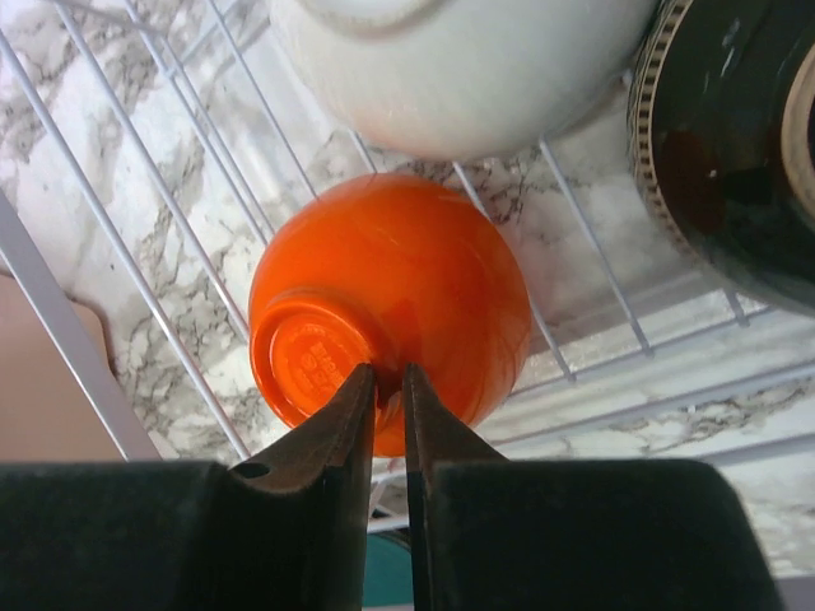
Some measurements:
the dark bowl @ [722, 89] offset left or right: 2.7 inches to the right.
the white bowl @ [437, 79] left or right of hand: Right.
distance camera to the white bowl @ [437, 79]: 4.7 inches.
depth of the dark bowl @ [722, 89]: 3.9 inches.
